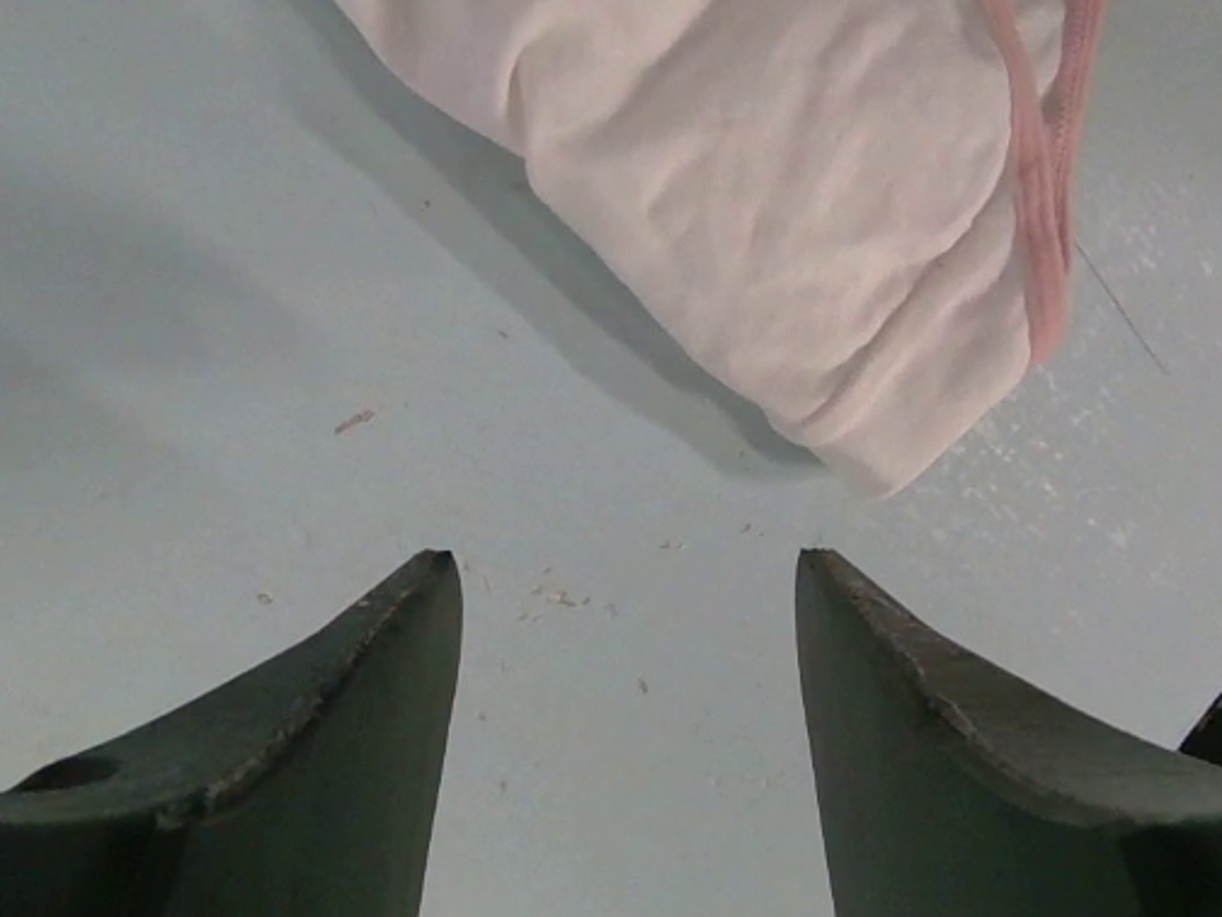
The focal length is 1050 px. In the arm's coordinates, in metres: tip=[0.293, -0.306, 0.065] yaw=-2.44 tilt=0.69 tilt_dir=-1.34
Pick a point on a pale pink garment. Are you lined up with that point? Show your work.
Pale pink garment: at (767, 42)
Where the gripper would land if it went straight down: (523, 470)
Gap right in the picture ≈ 0.040 m
Gap up in the picture ≈ 0.076 m
Picture right, in the arm's axes = (cos(yaw), sin(yaw)) = (cos(-2.44), sin(-2.44)) = (-0.764, -0.645)
Picture up, in the arm's axes = (-sin(yaw), cos(yaw)) = (0.645, -0.764)
Move = gap right × picture right + gap up × picture up = 0.040 × (-0.764, -0.645) + 0.076 × (0.645, -0.764) = (0.018, -0.084) m
Goal = tip + move = (0.293, -0.306) + (0.018, -0.084) = (0.311, -0.390) m
Length of the move = √(0.018² + (-0.084)²) = 0.086 m
Lined up (within 0.02 m)? 0.086 ≥ 0.02, so no
